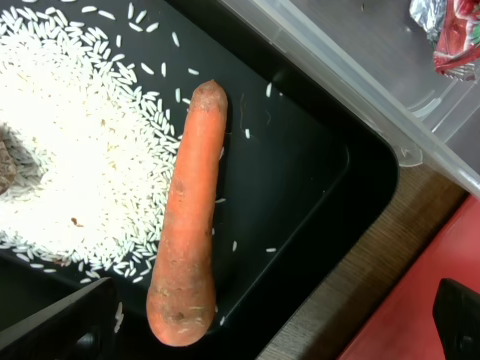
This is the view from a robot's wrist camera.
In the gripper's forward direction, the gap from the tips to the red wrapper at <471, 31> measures 0.103 meters.
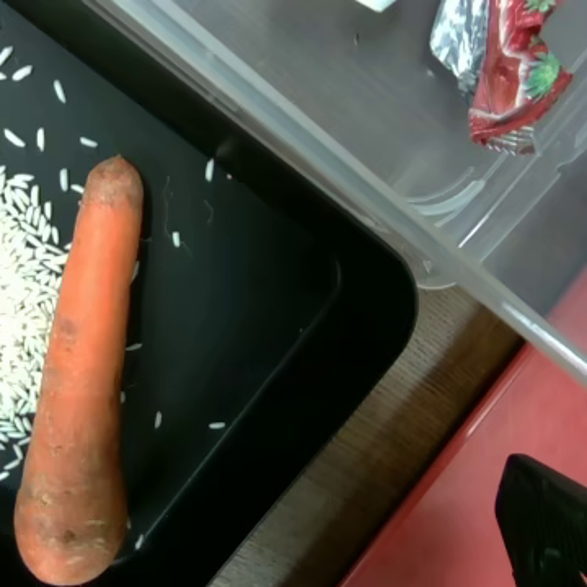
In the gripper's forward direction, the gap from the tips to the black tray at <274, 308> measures 0.107 meters.
